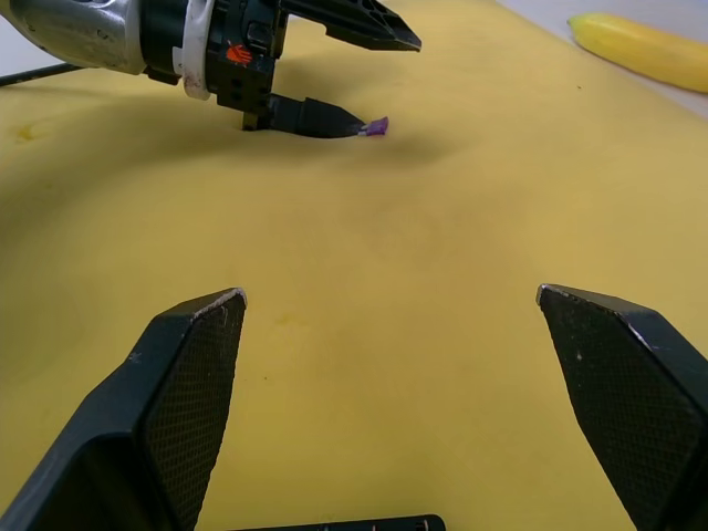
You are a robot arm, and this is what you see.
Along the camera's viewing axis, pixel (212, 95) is 29.4 centimeters out.
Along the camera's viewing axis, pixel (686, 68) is 40.5 centimeters out.
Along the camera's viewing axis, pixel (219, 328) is 8.6 centimeters out.
